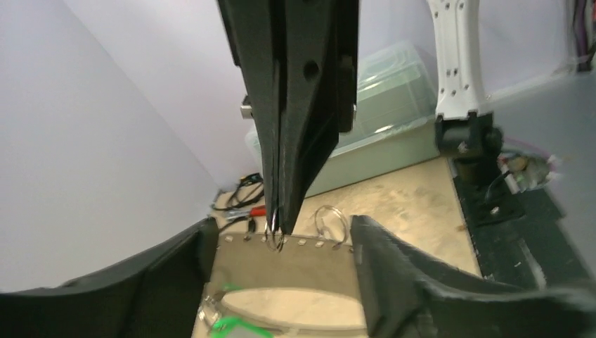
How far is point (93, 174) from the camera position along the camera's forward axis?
28.52 inches

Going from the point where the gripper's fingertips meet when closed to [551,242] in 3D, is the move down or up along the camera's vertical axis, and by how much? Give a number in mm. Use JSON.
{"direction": "down", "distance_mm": 70}

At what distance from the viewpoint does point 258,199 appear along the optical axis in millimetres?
877

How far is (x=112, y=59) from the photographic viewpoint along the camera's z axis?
2.822 feet

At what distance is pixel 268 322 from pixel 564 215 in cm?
48.3

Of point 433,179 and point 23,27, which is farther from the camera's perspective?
point 23,27

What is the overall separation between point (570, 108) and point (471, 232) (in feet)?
1.097

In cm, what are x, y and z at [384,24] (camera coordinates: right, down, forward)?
(18.3, -33.1, 67.6)

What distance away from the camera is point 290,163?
0.486ft

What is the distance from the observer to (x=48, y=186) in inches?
25.14

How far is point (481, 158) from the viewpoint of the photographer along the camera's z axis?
0.459 meters

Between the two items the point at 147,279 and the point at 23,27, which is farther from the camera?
the point at 23,27

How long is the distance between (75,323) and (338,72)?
0.503ft

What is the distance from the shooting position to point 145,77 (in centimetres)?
88.0

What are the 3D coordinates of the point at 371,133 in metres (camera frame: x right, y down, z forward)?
(0.143, -0.079, 0.627)

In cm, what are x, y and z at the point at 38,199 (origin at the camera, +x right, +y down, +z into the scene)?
(-54.6, 5.8, 61.6)

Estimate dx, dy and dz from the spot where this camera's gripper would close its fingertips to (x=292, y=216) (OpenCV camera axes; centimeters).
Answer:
(0.3, -0.2, 0.3)

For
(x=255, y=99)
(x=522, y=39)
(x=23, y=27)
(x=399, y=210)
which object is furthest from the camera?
(x=23, y=27)

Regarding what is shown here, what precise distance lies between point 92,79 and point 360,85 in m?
0.700

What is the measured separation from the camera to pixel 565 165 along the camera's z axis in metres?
0.475

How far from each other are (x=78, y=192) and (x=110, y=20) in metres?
0.460

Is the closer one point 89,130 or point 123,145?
point 89,130

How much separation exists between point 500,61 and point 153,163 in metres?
0.933

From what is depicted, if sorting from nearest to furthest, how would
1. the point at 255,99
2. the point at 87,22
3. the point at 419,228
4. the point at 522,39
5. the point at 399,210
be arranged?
the point at 255,99 → the point at 419,228 → the point at 399,210 → the point at 522,39 → the point at 87,22

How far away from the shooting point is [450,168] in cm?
60.1

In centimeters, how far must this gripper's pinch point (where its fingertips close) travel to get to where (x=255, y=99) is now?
6.2

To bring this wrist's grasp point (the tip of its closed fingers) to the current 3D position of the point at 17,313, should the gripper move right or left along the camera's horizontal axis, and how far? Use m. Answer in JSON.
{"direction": "left", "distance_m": 0.036}
